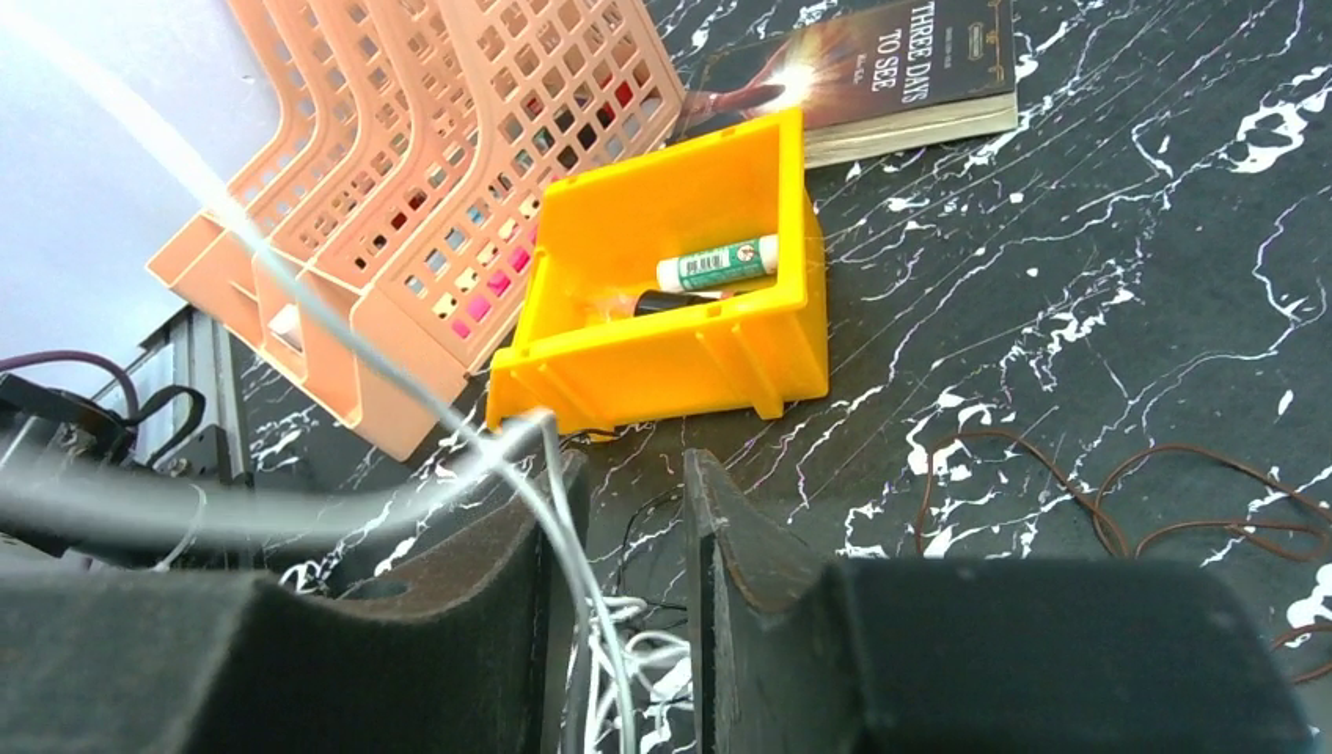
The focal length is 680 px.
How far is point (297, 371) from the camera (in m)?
0.449
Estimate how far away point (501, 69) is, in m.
0.383
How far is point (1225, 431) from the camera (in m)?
0.234
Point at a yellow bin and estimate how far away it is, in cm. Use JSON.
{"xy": [728, 354], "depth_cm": 27.6}
